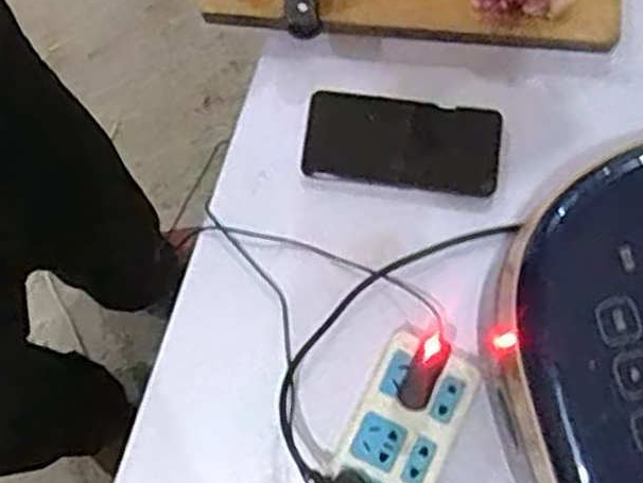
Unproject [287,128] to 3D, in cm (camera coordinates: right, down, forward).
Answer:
(-2.9, -9.7, 69.5)

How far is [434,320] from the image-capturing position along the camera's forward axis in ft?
2.121

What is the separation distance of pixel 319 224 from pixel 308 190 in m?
0.031

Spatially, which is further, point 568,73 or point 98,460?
point 98,460

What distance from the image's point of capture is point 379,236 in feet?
2.217

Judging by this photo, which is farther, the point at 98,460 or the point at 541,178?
the point at 98,460

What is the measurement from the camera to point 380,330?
2.169 ft

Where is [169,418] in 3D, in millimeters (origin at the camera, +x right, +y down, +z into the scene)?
(-120, 140, 662)

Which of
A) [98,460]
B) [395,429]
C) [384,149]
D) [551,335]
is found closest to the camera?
[551,335]

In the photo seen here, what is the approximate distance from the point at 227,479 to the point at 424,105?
347 millimetres

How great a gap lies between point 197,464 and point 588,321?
356mm

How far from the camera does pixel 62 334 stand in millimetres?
1404

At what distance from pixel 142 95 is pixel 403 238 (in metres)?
0.963

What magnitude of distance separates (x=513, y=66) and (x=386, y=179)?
0.508 feet

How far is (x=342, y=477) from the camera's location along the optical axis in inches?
24.01

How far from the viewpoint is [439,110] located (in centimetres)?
69.2

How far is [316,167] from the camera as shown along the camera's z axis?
0.688 meters

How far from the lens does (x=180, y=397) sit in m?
0.664

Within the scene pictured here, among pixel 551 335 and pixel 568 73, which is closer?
pixel 551 335

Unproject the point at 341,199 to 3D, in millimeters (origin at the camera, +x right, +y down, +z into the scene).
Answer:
(17, -36, 683)

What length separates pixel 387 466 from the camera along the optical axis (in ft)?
2.006

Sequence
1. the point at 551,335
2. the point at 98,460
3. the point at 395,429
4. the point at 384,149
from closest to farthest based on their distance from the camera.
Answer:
the point at 551,335 < the point at 395,429 < the point at 384,149 < the point at 98,460

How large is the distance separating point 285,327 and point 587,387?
29.8 centimetres
